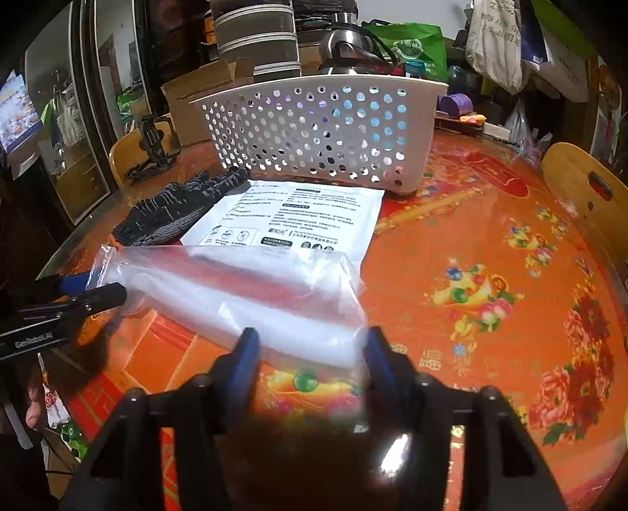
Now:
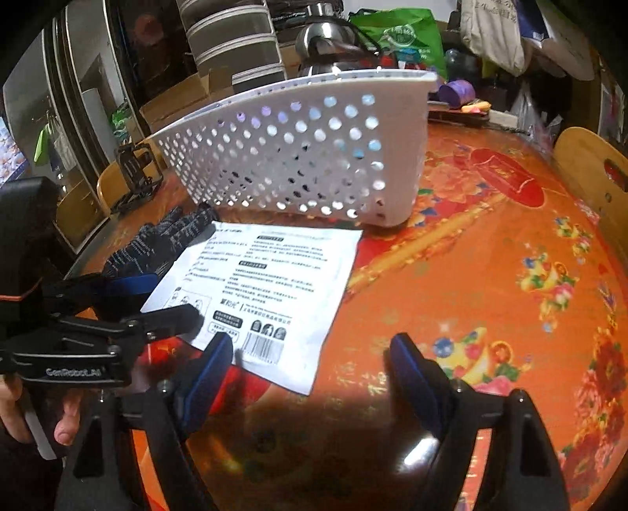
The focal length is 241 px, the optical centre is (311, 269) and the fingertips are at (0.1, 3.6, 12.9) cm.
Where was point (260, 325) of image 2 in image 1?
[310, 245]
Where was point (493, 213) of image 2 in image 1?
[484, 196]
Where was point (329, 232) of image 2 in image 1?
[357, 189]
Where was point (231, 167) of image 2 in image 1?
[266, 137]
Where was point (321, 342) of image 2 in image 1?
[360, 262]
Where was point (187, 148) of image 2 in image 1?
[226, 116]
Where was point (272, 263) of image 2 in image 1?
[314, 205]
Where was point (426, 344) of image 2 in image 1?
[441, 270]
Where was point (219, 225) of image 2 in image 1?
[254, 182]
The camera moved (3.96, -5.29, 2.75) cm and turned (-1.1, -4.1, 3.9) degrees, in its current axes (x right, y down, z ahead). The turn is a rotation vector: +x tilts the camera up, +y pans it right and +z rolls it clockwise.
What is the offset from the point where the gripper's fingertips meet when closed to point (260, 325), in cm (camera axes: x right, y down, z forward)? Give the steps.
In image 1: (310, 245)
Lens distortion: small
Without the rotation = (310, 245) rotated by (1.1, 4.1, -3.9) degrees = (325, 240)
Parallax in y = 240 − 325 = -85 px
Pixels from centre = 240 − 269 = -29 px
Depth = (focal length × move down − pixels from centre × move ahead) / parallax = (241 × (-5.29) − (-29) × 2.75) / (-85) = (-1274.89 − (-79.75)) / (-85) = -1195.14 / (-85) = 14.1 cm
Right of the camera ≈ -3.0 cm
Down from the camera ≈ 3.4 cm
Offset = (right, down, depth) − fingertips = (-3.0, 3.4, 14.1) − (0.1, 3.6, 12.9) = (-3.1, -0.2, 1.2) cm
If I closed now, would that point be between the fingertips? maybe
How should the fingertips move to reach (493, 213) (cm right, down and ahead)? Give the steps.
In image 1: (484, 196)
Lens distortion: too large to triangulate
Estimated depth ≈ 18.2 cm
Right of the camera ≈ 17.9 cm
Down from the camera ≈ -5.5 cm
Offset = (right, down, depth) − fingertips = (17.9, -5.5, 18.2) − (0.1, 3.6, 12.9) = (17.8, -9.1, 5.3) cm
If I closed now, would that point be between the fingertips? no
